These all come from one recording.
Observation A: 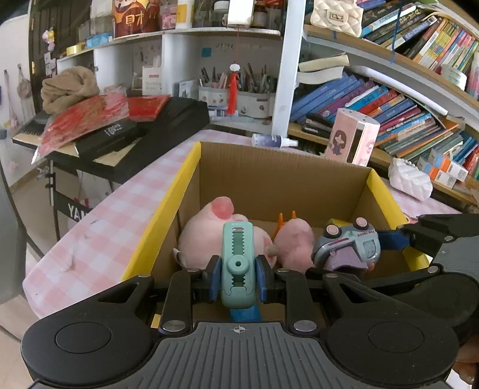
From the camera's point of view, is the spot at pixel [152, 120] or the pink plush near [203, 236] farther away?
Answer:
spot at pixel [152, 120]
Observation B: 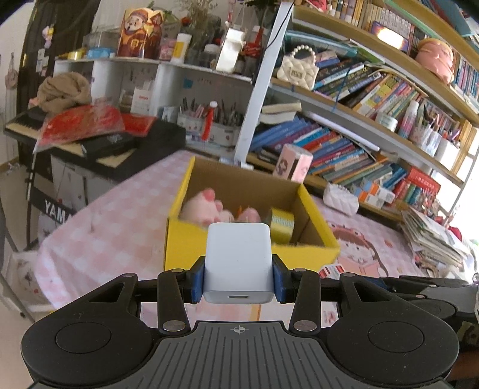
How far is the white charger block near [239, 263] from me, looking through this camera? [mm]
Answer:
123
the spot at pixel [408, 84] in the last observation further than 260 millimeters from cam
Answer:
yes
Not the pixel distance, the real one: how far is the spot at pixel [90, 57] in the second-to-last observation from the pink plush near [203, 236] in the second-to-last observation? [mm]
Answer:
1188
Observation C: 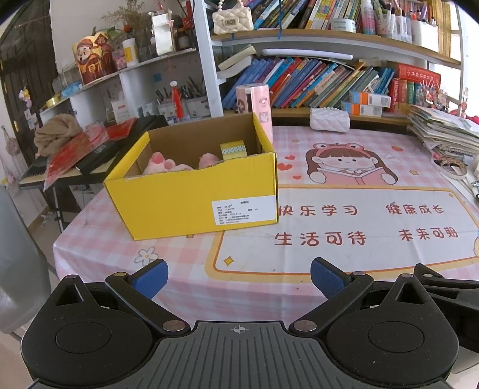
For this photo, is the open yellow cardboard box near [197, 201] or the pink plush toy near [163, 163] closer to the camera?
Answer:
open yellow cardboard box
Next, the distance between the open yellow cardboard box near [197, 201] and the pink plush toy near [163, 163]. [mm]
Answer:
133
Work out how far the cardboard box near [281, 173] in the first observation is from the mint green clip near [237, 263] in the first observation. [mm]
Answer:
172
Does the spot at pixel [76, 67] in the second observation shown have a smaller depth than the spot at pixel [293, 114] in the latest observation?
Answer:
no
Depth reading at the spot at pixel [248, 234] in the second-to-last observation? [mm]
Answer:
136
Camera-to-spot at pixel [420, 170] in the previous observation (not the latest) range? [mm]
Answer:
728
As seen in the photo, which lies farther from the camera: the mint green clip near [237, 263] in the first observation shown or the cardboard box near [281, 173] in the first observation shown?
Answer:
cardboard box
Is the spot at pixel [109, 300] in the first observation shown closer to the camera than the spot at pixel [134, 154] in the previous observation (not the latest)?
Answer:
yes
